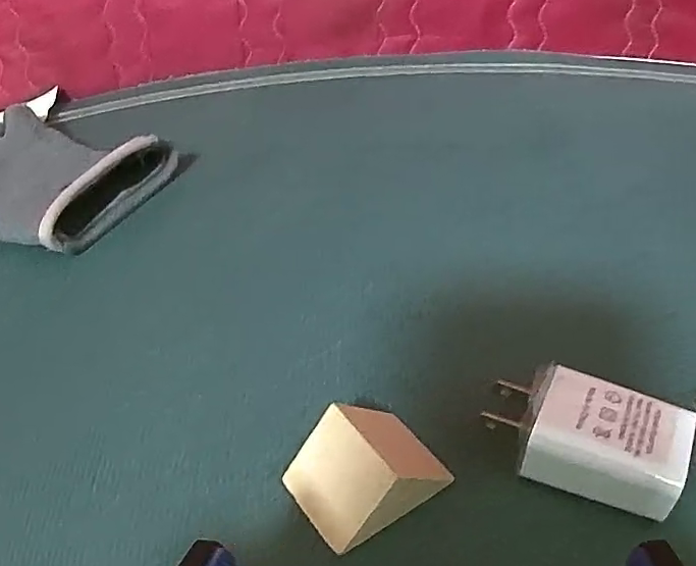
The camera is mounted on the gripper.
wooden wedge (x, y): (365, 475)
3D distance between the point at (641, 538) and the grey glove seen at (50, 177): 0.311 meters
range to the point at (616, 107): 0.362 meters
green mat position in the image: (22, 436)
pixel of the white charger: (607, 440)
